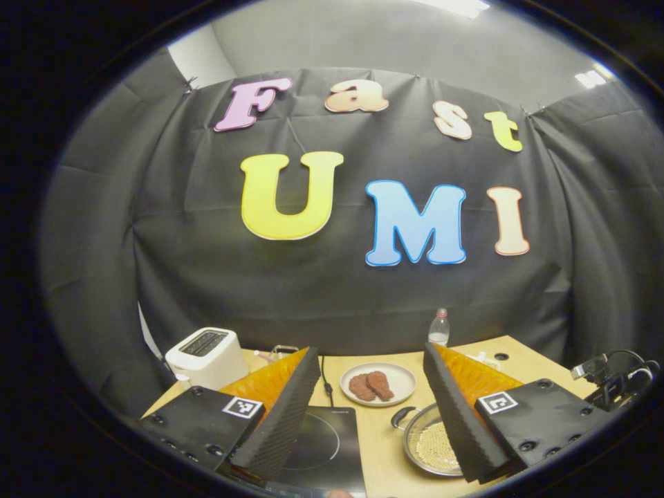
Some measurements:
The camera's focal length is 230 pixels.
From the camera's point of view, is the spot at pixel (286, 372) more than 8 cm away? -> yes
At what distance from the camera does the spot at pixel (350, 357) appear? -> around 64.4 cm
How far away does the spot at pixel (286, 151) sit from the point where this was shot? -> around 63.6 cm
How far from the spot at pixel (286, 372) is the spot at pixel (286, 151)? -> around 69.5 cm
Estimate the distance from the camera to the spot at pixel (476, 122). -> around 61.1 cm
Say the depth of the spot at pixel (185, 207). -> around 65.0 cm
